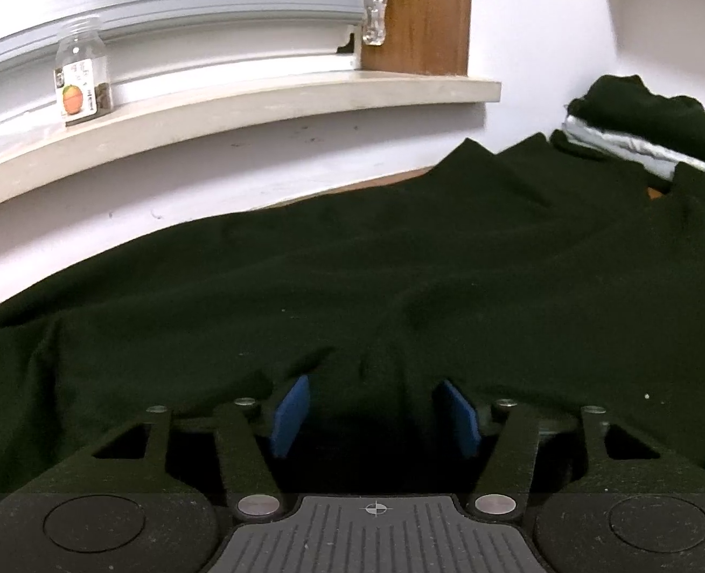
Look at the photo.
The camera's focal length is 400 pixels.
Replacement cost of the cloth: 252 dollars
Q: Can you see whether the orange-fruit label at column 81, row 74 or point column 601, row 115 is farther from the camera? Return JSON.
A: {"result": "point column 601, row 115"}
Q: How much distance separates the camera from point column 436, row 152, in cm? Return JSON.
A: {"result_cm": 47.1}
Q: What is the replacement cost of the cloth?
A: The replacement cost of the cloth is 252 dollars.
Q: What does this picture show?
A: A gripper with blue pads reaches over a large dark cloth spread below a pale window sill, with a small jar on the sill and folded fabric at the far right.
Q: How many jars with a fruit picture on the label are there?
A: Just one
